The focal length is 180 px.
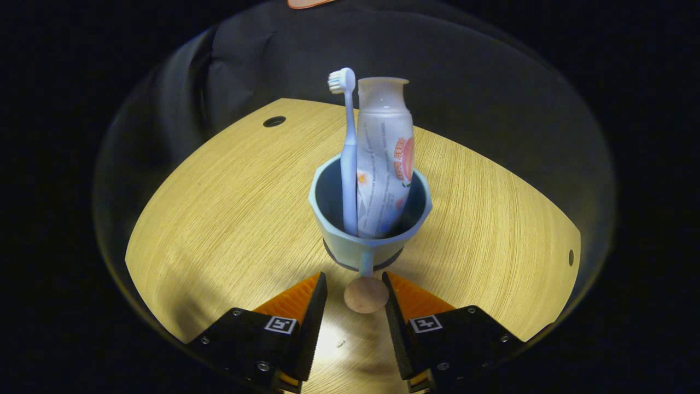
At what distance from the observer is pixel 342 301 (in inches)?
6.86

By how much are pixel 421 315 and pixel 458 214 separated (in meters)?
0.23

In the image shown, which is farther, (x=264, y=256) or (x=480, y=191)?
(x=480, y=191)

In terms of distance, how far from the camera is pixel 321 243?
222mm

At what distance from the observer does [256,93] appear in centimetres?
37.3

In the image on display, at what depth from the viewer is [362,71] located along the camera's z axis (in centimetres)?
24.1

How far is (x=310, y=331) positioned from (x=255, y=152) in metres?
0.37

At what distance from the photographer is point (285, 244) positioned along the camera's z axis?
0.726 ft

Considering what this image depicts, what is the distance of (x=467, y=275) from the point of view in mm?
189

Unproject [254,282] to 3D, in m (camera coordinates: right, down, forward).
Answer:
(-0.128, 0.121, 0.185)

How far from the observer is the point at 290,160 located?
0.31 m

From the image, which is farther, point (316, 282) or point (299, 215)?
point (299, 215)

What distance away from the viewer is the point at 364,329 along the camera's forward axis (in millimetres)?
153

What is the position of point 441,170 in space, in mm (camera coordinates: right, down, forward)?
(169, -67, 295)

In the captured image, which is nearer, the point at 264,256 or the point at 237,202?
the point at 264,256

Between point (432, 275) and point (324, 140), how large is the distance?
332 millimetres

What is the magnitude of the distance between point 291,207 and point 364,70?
1.002ft

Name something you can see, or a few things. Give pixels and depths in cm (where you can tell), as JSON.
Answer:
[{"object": "desktop", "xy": [218, 218], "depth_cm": 24.0}, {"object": "toothpaste", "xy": [385, 164]}, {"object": "dark coaster", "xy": [333, 256]}]
